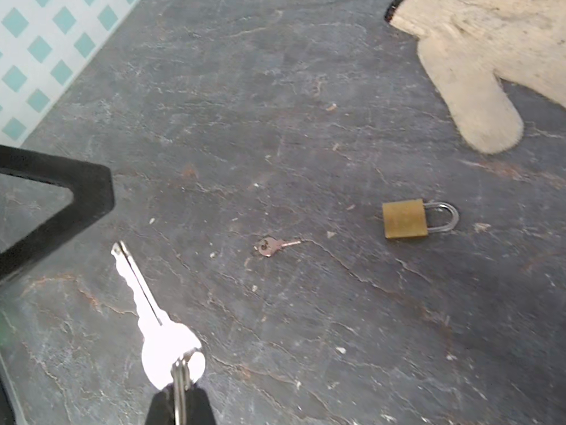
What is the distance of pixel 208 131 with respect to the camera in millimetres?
383

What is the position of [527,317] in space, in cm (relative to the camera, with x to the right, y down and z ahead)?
(12.7, 5.3, 25.2)

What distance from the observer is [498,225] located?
27.7 centimetres

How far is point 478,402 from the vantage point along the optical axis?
0.240 m

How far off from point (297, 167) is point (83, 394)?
0.255 meters

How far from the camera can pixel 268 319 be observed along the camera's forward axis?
28.5 cm

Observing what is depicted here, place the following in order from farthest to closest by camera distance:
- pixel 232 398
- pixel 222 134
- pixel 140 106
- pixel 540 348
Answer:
1. pixel 140 106
2. pixel 222 134
3. pixel 232 398
4. pixel 540 348

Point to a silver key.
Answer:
[147,305]

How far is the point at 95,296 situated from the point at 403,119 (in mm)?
302

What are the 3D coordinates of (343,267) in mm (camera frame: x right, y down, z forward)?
(38, 35, 288)

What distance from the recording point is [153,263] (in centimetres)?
33.2

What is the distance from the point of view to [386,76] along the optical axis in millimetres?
349

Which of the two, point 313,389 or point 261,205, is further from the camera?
point 261,205

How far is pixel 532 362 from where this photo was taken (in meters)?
0.243

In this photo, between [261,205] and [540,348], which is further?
[261,205]

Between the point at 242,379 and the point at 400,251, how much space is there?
0.135 meters

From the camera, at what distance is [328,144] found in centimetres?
33.6

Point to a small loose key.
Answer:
(273, 247)

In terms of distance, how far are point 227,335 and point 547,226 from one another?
0.206m
